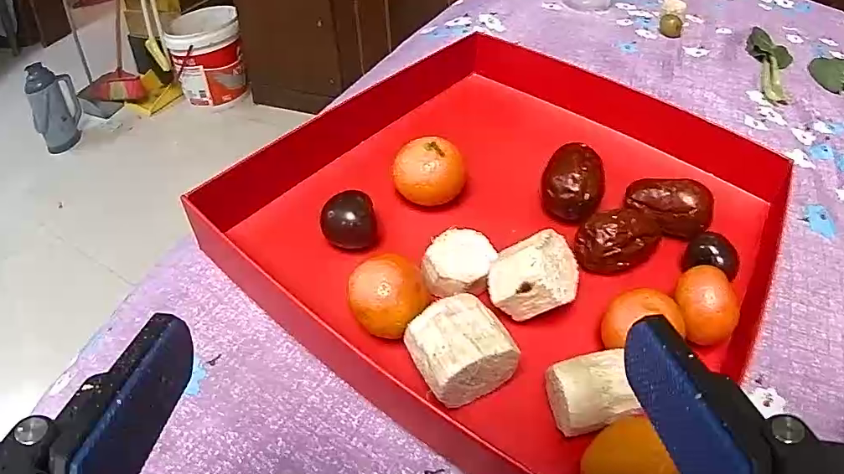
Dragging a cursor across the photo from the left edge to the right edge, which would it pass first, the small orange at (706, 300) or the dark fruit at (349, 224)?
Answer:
the dark fruit
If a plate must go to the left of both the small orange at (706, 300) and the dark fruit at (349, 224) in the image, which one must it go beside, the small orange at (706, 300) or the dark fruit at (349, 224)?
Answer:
the dark fruit
